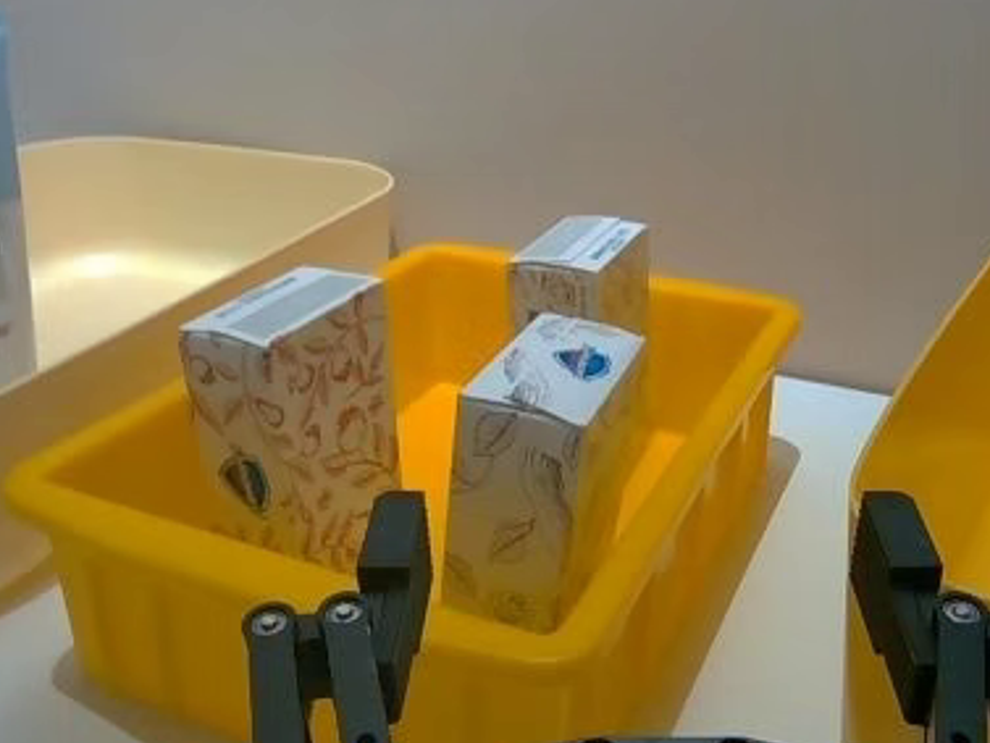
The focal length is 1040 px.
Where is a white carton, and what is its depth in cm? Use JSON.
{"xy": [290, 366], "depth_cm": 30.8}
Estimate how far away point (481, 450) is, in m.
0.27
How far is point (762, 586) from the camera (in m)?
0.37
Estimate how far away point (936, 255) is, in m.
0.48
